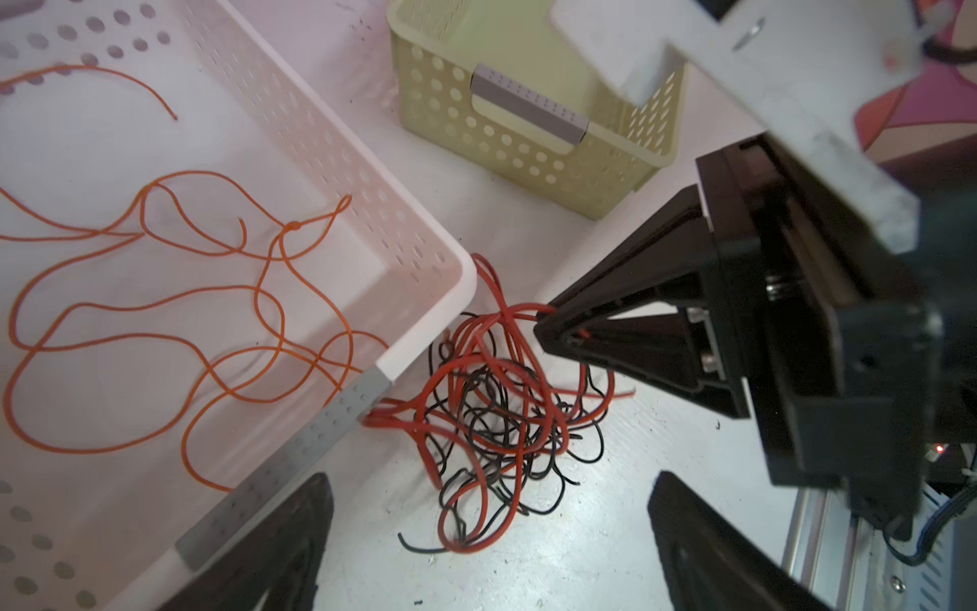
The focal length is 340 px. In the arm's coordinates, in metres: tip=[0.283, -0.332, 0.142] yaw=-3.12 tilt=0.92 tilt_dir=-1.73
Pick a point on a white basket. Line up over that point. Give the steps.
White basket: pixel (89, 138)
Where the gripper would land: (440, 483)
Offset right in the picture ≈ -0.236 m
Offset up in the picture ≈ 0.187 m
Picture right, in the arm's axes = (cos(yaw), sin(yaw)) = (cos(-3.12), sin(-3.12)) = (-1.000, -0.022)
Picture up, in the arm's axes = (-sin(yaw), cos(yaw)) = (0.022, -1.000)
Move = offset right × picture right + offset up × picture up = -0.236 × (-1.000, -0.022) + 0.187 × (0.022, -1.000) = (0.240, -0.182) m
Target = tip + move = (0.283, -0.332) + (0.240, -0.182) = (0.523, -0.514) m
Length of the move = √(0.240² + (-0.182)²) = 0.301 m
Lined up already (within 0.02 m)? 0.301 ≥ 0.02, so no
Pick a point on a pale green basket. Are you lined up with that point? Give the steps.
Pale green basket: pixel (435, 47)
Where the gripper would land: (440, 483)
Offset right in the picture ≈ -0.027 m
Offset up in the picture ≈ 0.231 m
Picture right, in the arm's axes = (cos(yaw), sin(yaw)) = (cos(-3.12), sin(-3.12)) = (-1.000, -0.022)
Picture up, in the arm's axes = (-sin(yaw), cos(yaw)) = (0.022, -1.000)
Move = offset right × picture right + offset up × picture up = -0.027 × (-1.000, -0.022) + 0.231 × (0.022, -1.000) = (0.032, -0.230) m
Target = tip + move = (0.283, -0.332) + (0.032, -0.230) = (0.315, -0.562) m
Length of the move = √(0.032² + (-0.230)²) = 0.232 m
Lined up (within 0.02 m)? 0.232 ≥ 0.02, so no
